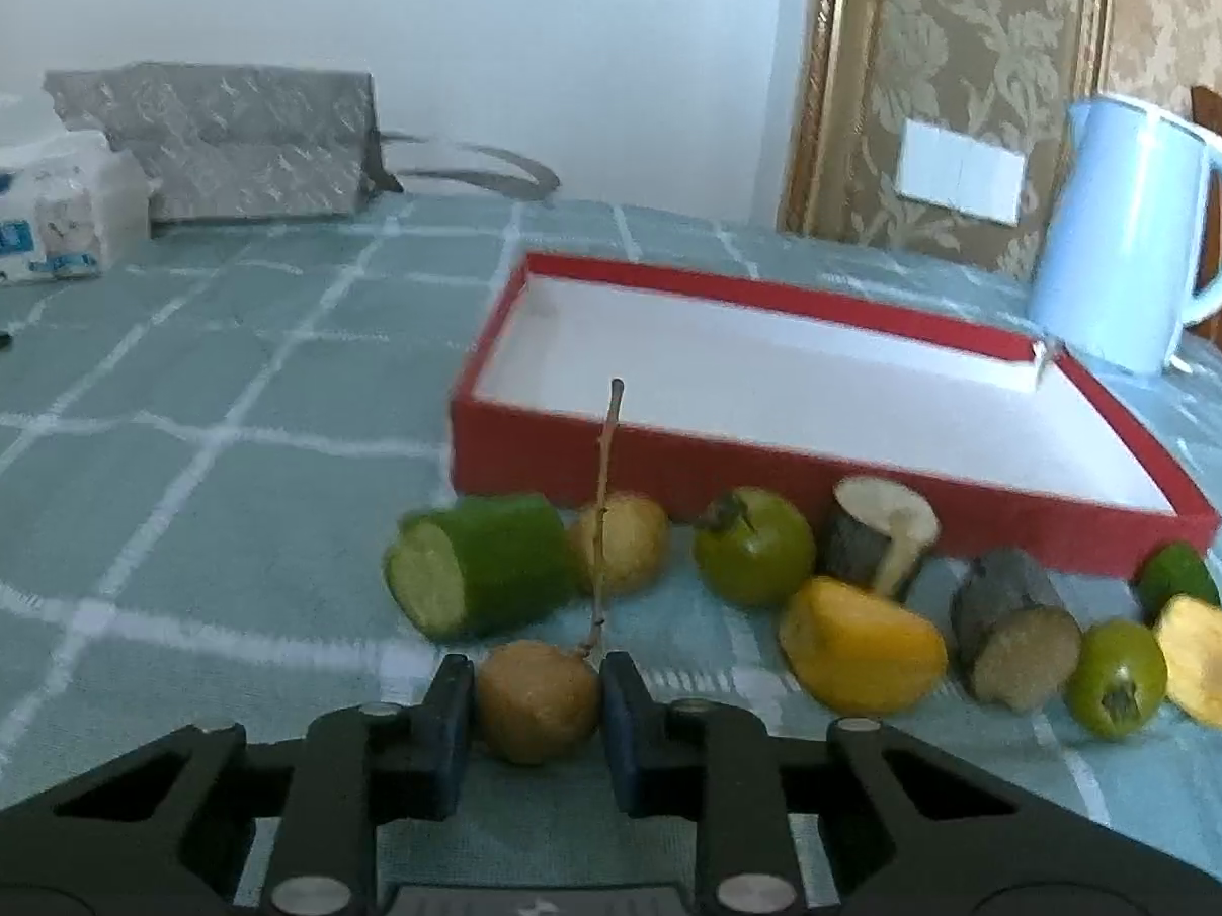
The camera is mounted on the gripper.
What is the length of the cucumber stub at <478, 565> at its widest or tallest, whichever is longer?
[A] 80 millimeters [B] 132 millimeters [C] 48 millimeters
C
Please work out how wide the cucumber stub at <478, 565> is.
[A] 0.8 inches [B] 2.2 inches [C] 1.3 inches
C
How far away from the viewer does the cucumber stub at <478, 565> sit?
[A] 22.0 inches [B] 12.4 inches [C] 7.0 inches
C
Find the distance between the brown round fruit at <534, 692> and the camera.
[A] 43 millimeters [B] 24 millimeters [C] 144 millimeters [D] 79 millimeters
C
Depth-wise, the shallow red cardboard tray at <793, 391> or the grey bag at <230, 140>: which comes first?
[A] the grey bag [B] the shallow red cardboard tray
B
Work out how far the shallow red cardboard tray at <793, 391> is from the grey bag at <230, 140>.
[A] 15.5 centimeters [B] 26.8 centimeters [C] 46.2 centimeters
C
